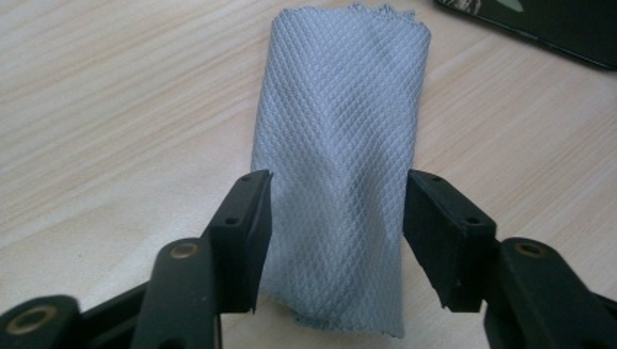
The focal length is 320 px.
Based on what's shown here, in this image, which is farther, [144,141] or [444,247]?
[144,141]

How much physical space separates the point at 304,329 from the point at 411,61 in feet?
0.403

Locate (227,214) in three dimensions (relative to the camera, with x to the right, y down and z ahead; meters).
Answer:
(-0.018, 0.009, 0.072)

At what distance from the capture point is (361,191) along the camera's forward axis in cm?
11.6

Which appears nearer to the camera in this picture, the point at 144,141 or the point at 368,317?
the point at 368,317

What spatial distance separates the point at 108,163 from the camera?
13.3 centimetres

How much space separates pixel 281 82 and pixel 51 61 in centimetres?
10.7

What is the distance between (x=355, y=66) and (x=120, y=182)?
0.111m

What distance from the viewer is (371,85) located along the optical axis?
0.133 metres

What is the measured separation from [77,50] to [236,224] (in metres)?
0.139

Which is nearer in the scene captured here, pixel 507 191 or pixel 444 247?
pixel 444 247

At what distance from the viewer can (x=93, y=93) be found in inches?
5.54

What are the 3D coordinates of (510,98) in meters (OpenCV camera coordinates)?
(0.102, -0.039, 0.159)

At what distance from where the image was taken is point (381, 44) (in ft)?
0.460

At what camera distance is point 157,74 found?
146 millimetres

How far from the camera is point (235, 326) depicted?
121 millimetres

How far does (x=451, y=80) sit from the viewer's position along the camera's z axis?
0.159 metres
